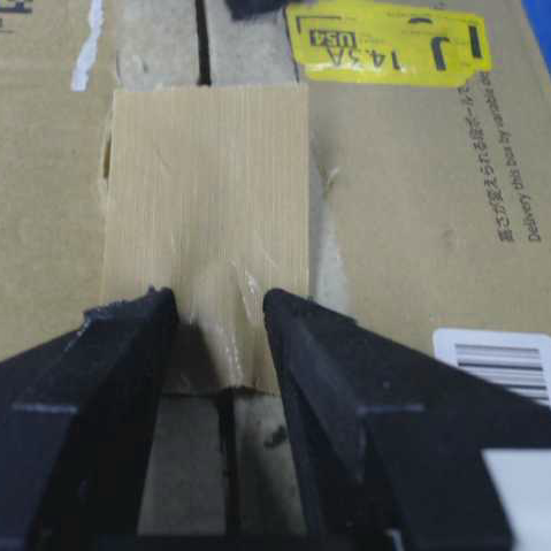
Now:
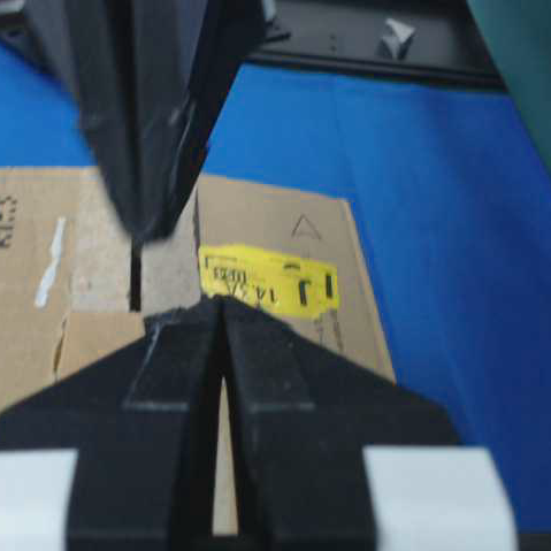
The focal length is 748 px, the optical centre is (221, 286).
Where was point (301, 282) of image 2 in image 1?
[435, 40]
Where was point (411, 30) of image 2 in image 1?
out of view
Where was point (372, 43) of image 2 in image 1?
out of view
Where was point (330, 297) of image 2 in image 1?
[478, 56]
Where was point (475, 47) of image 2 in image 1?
out of view
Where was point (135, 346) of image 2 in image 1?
on the gripper
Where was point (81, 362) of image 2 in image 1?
[142, 161]
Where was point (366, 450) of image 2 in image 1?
on the gripper
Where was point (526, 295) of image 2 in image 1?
out of view
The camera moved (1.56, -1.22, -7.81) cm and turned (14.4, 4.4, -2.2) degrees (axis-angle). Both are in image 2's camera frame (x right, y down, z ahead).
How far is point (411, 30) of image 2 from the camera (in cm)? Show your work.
In image 1: out of view, so can't triangulate
Depth by eye ≈ 68.4 cm
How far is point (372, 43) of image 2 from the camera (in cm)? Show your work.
In image 1: out of view, so can't triangulate
Depth by eye ≈ 69.0 cm
